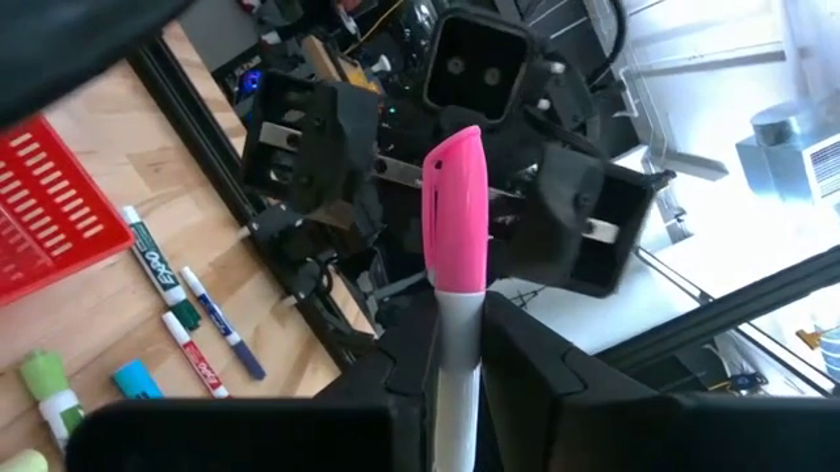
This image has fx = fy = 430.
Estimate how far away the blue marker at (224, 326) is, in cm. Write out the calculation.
True span ≈ 13.6 cm
Edge pixels: (182, 268), (261, 378)
Span in pixels = √((261 - 182)² + (378 - 268)²) = 135 px
Depth = focal length × true span / span in pixels = 430 × 13.6 / 135 = 43.3 cm
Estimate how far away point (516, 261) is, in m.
0.186
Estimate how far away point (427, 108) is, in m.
0.208
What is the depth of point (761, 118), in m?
2.538
